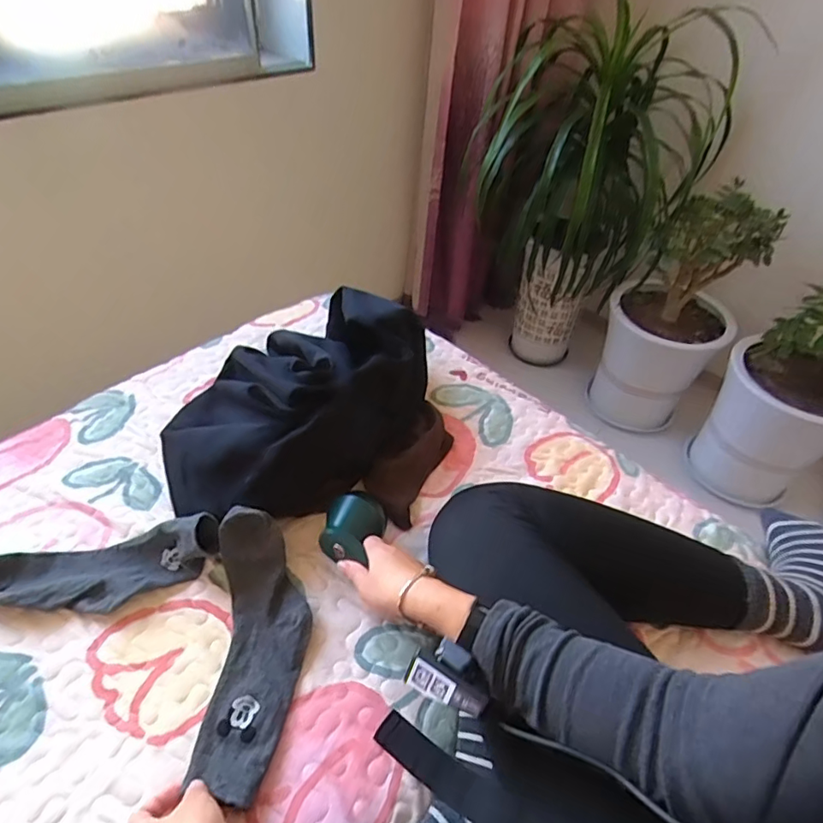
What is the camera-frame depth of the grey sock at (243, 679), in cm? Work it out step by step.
Edge pixels: (272, 518), (234, 809)
Real span parallel to the image plane ~ 29.5 cm
Span in pixels = sqrt((272 - 234)**2 + (809 - 518)**2) = 293 px
Focal length ~ 530 px
Depth = focal length * real span / span in pixels = 530 * 29.5 / 293 = 53.4 cm
